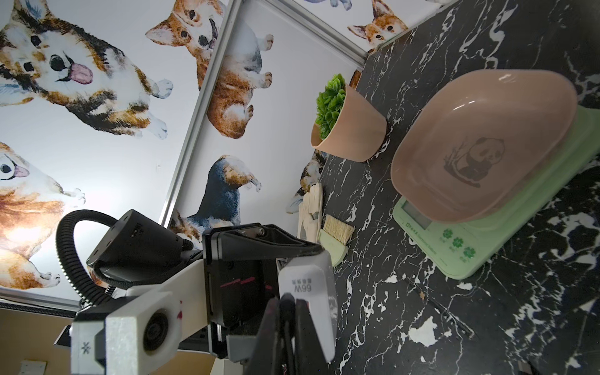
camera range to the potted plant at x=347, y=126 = 401 mm
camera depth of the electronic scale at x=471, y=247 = 222 mm
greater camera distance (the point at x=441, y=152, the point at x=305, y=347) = the point at x=441, y=152
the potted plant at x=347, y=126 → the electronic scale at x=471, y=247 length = 260 mm
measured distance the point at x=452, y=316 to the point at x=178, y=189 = 679 mm
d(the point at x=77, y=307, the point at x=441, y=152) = 1026 mm
